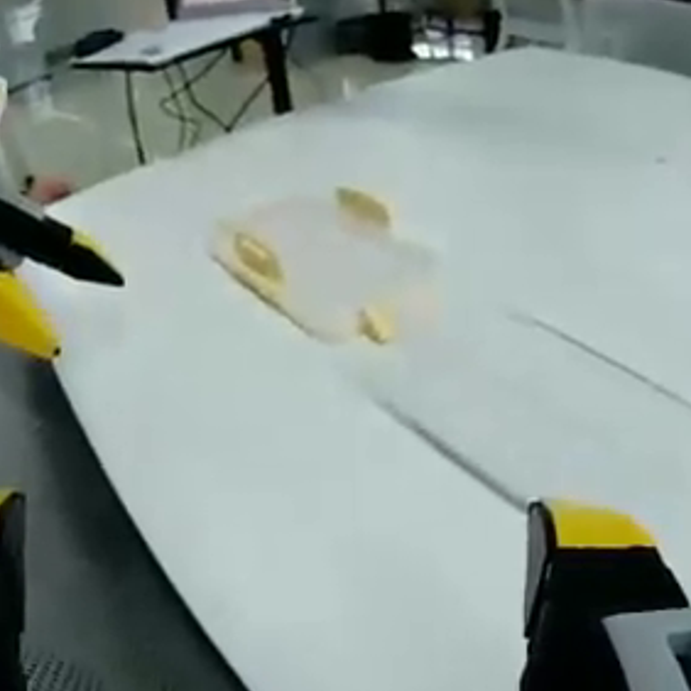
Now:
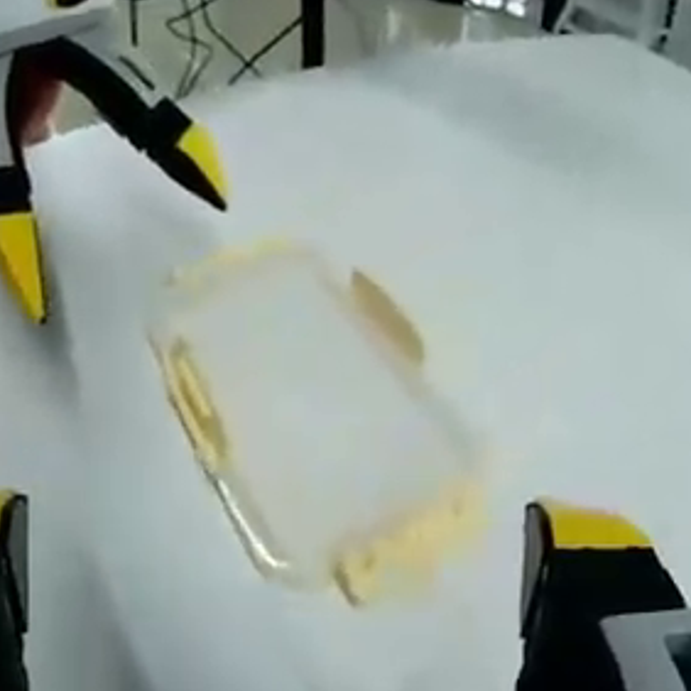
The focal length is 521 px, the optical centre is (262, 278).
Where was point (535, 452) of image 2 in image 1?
[477, 266]
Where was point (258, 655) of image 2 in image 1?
[326, 384]
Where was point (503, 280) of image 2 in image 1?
[440, 197]
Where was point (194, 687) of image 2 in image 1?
[288, 410]
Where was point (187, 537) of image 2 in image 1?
[264, 339]
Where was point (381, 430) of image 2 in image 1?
[373, 271]
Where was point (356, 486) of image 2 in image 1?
[364, 296]
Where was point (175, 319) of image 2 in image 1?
[227, 250]
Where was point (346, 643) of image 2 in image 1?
[381, 367]
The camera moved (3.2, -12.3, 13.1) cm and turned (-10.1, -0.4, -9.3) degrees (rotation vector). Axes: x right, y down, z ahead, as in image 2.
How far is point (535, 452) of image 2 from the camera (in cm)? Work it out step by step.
In image 1: (477, 266)
Lens distortion: too large to triangulate
Depth ≈ 20.5 cm
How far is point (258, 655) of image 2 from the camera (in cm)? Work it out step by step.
In image 1: (326, 384)
Lens distortion: too large to triangulate
Depth ≈ 15.2 cm
